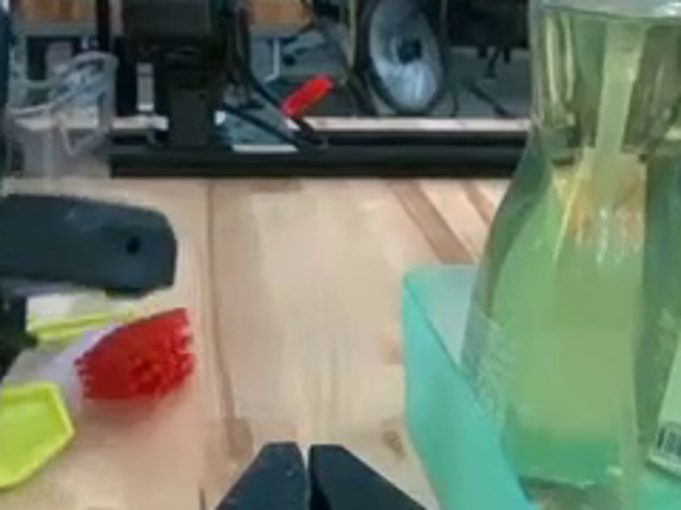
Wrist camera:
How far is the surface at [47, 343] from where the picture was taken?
I'd say 44.1 centimetres.
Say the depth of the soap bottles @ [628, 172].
Roughly 30.7 centimetres.
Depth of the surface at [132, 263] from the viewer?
The surface at [132, 263] sits about 29.7 centimetres away.
